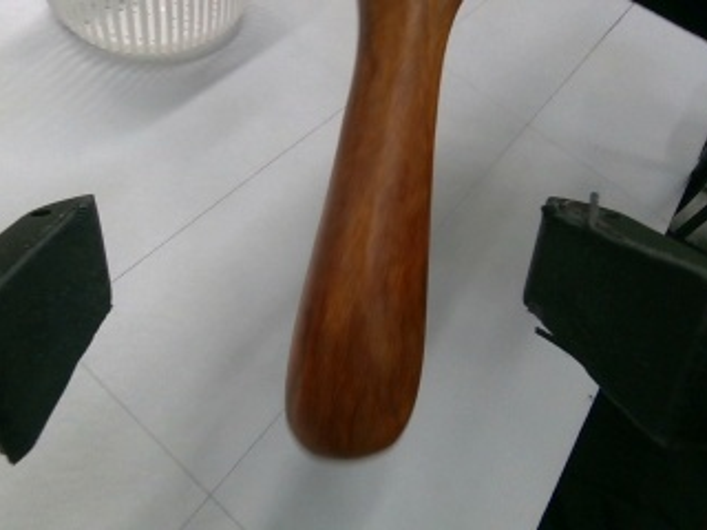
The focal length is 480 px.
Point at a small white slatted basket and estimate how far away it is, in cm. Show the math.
Location: (142, 27)
Opposite edges: (69, 28), (233, 28)
Apparent size = 233 - 69 = 164 px
Physical size ≈ 9.5 cm
Distance from the camera = focal length × physical size / apparent size = 480 × 9.5 / 164 = 27.8 cm
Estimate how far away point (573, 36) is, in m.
0.399
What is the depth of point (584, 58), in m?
0.386
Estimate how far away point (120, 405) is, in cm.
18.7
